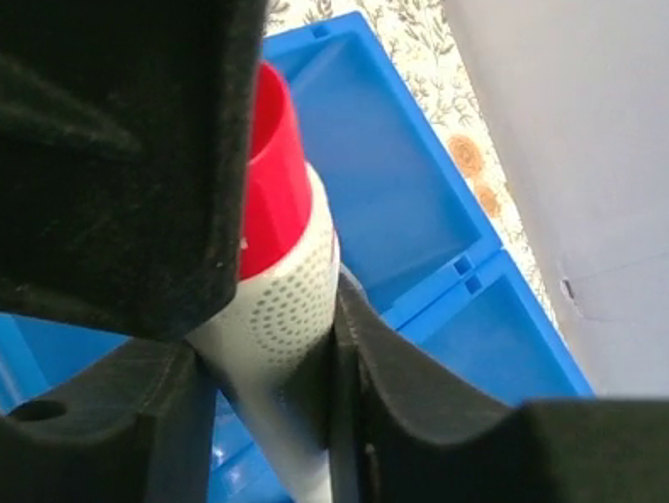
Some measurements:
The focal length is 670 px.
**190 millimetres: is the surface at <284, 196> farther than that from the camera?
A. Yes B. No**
B

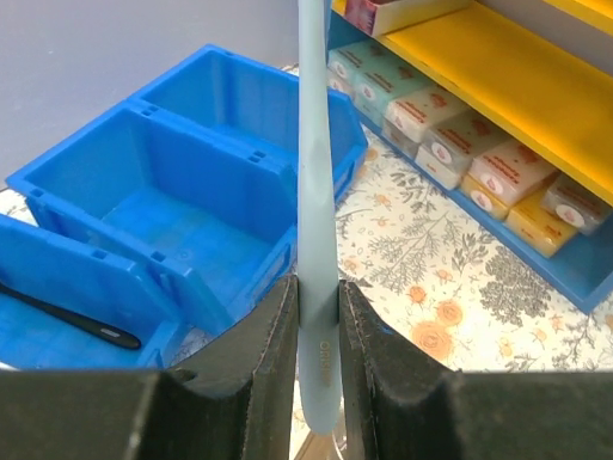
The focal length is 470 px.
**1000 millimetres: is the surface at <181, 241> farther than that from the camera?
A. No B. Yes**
A

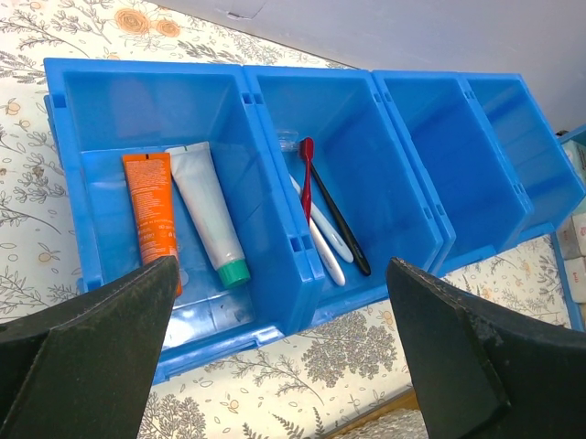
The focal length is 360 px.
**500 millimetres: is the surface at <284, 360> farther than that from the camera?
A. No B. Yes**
A

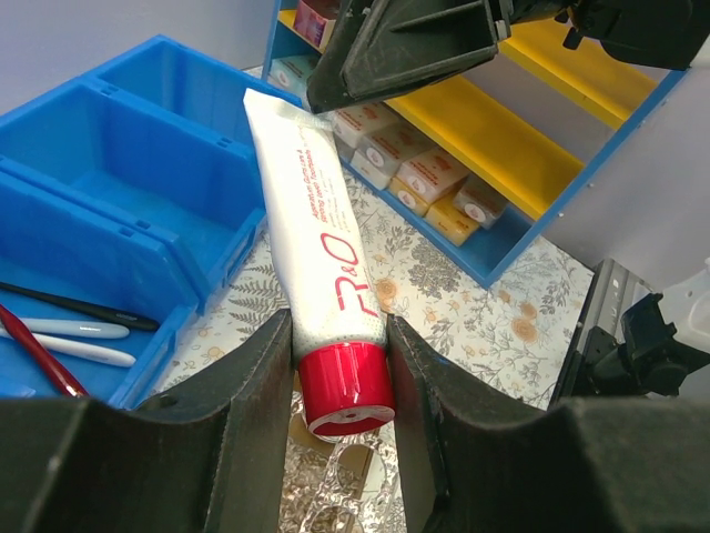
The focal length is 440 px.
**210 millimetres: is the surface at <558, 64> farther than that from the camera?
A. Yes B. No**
A

